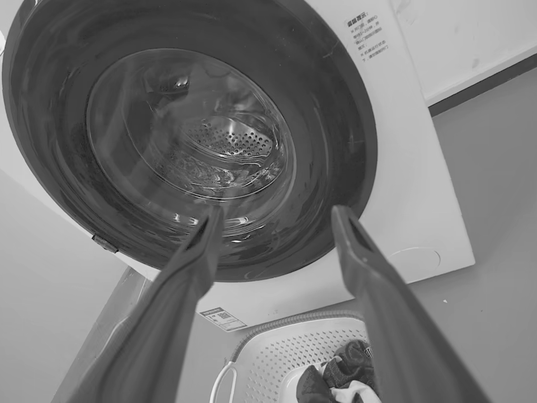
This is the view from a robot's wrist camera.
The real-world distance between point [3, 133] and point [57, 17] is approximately 10 inches.
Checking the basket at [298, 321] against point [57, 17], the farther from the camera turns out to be the basket at [298, 321].
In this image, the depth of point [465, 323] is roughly 19 inches.
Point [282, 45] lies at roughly 10 inches from the camera.
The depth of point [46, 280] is 45 inches.
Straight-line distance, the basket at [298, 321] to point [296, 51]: 18 inches.
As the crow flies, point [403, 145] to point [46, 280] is 56 inches.
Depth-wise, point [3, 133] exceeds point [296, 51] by 6 inches.
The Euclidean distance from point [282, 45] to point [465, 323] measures 22 inches.
